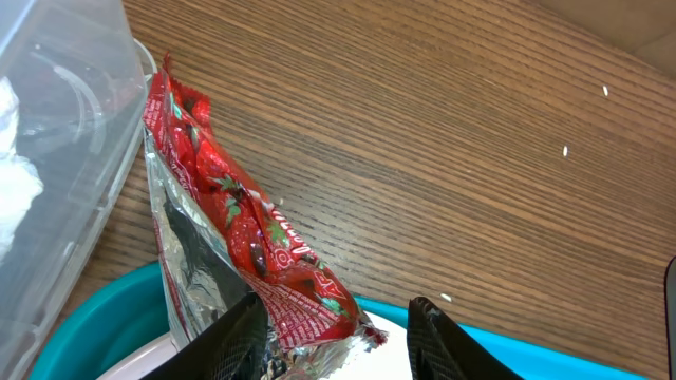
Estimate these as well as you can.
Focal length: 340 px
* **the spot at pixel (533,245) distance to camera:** 197 mm
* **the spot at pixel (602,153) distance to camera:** 230 mm
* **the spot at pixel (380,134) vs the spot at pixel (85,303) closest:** The spot at pixel (85,303)
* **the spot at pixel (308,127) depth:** 174 mm
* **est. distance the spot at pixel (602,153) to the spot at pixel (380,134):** 162 mm
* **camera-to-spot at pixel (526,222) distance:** 199 mm
